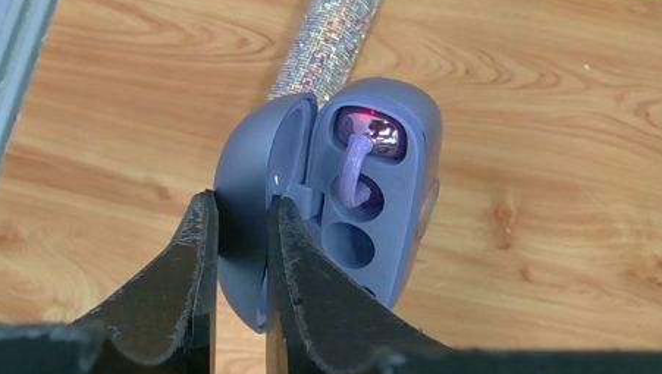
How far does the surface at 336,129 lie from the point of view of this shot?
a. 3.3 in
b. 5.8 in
b.
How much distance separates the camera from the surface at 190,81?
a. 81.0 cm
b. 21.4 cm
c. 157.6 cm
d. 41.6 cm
d.
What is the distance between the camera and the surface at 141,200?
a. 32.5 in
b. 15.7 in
b.
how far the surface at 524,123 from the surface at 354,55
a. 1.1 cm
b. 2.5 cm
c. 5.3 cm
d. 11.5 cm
d.
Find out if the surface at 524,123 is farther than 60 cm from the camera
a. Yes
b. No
b.
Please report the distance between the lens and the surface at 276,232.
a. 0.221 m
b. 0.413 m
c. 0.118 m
c.
